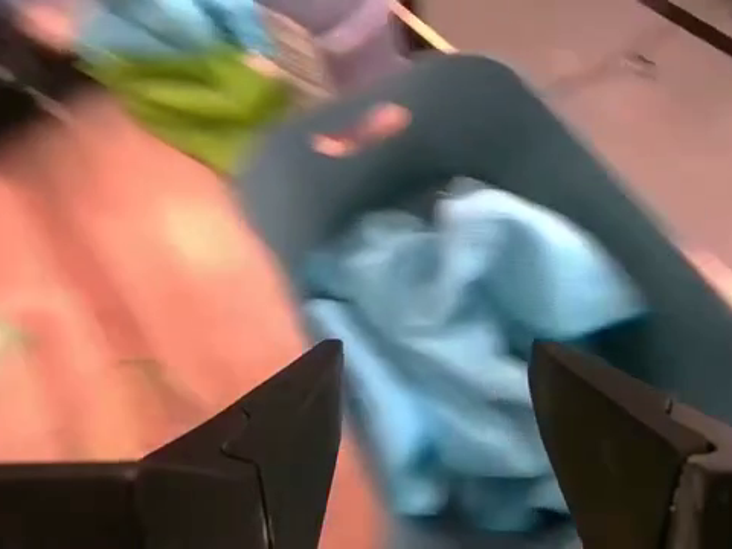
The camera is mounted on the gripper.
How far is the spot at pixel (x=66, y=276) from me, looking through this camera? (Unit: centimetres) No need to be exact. 43 centimetres.
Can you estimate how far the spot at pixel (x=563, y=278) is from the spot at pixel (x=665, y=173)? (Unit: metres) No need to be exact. 1.37 metres.
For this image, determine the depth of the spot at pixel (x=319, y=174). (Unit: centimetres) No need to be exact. 33 centimetres.
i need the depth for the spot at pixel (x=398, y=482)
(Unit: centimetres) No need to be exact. 24 centimetres.
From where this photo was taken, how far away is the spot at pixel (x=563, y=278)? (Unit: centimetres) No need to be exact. 24 centimetres.
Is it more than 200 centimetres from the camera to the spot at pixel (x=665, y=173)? No.
